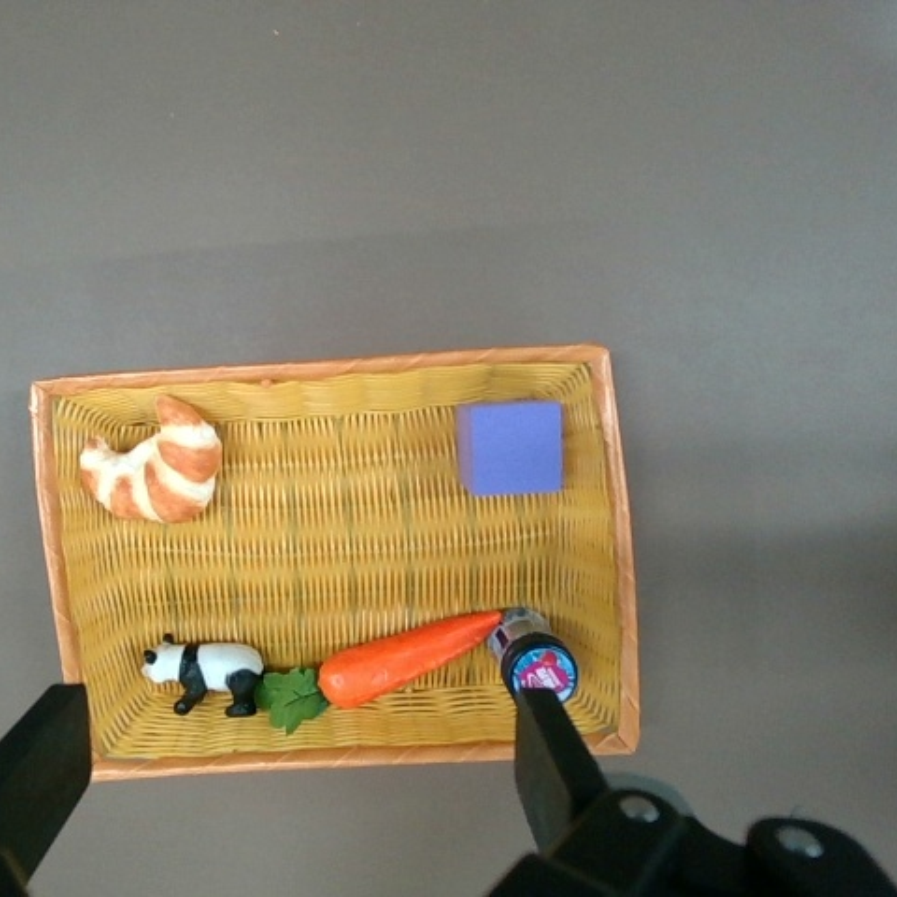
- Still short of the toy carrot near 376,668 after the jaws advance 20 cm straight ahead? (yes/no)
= Yes
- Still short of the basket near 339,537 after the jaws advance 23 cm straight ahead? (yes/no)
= Yes
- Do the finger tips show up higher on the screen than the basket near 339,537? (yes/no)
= No
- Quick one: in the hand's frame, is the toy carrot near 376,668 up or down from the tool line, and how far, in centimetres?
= down: 12
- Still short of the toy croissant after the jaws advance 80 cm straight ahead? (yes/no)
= No
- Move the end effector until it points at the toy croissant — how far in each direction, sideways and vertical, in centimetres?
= left: 12 / up: 1
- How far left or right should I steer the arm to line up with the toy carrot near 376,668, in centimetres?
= right: 3
